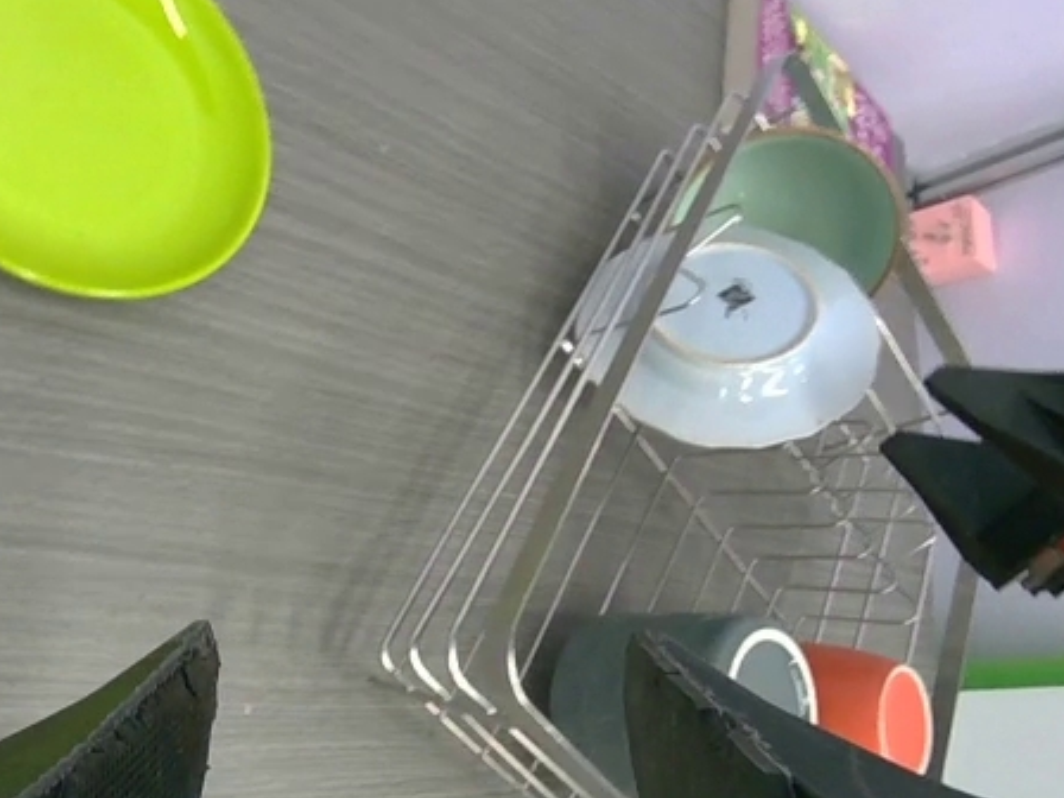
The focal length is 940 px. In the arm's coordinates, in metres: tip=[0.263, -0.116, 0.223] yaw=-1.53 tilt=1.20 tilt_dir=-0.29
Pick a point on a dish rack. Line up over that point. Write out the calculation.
Dish rack: at (678, 514)
Spot straight below the gripper: (28, 683)
Gap right in the image ≈ 0.357 m
Gap up in the image ≈ 0.108 m
Image right, in the arm's axes = (cos(yaw), sin(yaw)) = (cos(-1.53), sin(-1.53)) = (0.041, -0.999)
Image up, in the arm's axes = (-sin(yaw), cos(yaw)) = (0.999, 0.041)
Move = gap right × image right + gap up × image up = 0.357 × (0.041, -0.999) + 0.108 × (0.999, 0.041) = (0.123, -0.352) m
Goal = tip + move = (0.263, -0.116) + (0.123, -0.352) = (0.386, -0.468) m
Distance to move = √(0.123² + (-0.352)²) = 0.373 m
Lined up already (within 0.02 m)? 0.373 ≥ 0.02, so no
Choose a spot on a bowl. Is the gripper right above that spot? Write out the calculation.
Bowl: at (763, 347)
Spot straight below the gripper: (28, 683)
Gap right in the image ≈ 0.281 m
Gap up in the image ≈ 0.158 m
Image right, in the arm's axes = (cos(yaw), sin(yaw)) = (cos(-1.53), sin(-1.53)) = (0.041, -0.999)
Image up, in the arm's axes = (-sin(yaw), cos(yaw)) = (0.999, 0.041)
Move = gap right × image right + gap up × image up = 0.281 × (0.041, -0.999) + 0.158 × (0.999, 0.041) = (0.169, -0.274) m
Goal = tip + move = (0.263, -0.116) + (0.169, -0.274) = (0.432, -0.390) m
Distance to move = √(0.169² + (-0.274)²) = 0.322 m
Lined up (within 0.02 m)? 0.322 ≥ 0.02, so no
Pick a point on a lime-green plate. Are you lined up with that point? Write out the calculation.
Lime-green plate: at (60, 108)
Spot straight below the gripper: (28, 683)
Gap right in the image ≈ -0.011 m, after correcting for the viewing angle (in raw pixels, the point is right of the landing spot)
Gap up in the image ≈ 0.205 m
Image right, in the arm's axes = (cos(yaw), sin(yaw)) = (cos(-1.53), sin(-1.53)) = (0.041, -0.999)
Image up, in the arm's axes = (-sin(yaw), cos(yaw)) = (0.999, 0.041)
Move = gap right × image right + gap up × image up = -0.011 × (0.041, -0.999) + 0.205 × (0.999, 0.041) = (0.204, 0.019) m
Goal = tip + move = (0.263, -0.116) + (0.204, 0.019) = (0.467, -0.097) m
Distance to move = √(0.204² + 0.019²) = 0.205 m
Lined up (within 0.02 m)? 0.205 ≥ 0.02, so no
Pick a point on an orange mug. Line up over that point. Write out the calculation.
Orange mug: at (872, 701)
Spot straight below the gripper: (28, 683)
Gap right in the image ≈ 0.329 m
Gap up in the image ≈ -0.004 m
Image right, in the arm's axes = (cos(yaw), sin(yaw)) = (cos(-1.53), sin(-1.53)) = (0.041, -0.999)
Image up, in the arm's axes = (-sin(yaw), cos(yaw)) = (0.999, 0.041)
Move = gap right × image right + gap up × image up = 0.329 × (0.041, -0.999) + (-0.004) × (0.999, 0.041) = (0.009, -0.329) m
Goal = tip + move = (0.263, -0.116) + (0.009, -0.329) = (0.272, -0.445) m
Distance to move = √(0.009² + (-0.329)²) = 0.329 m
Lined up already (within 0.02 m)? 0.329 ≥ 0.02, so no
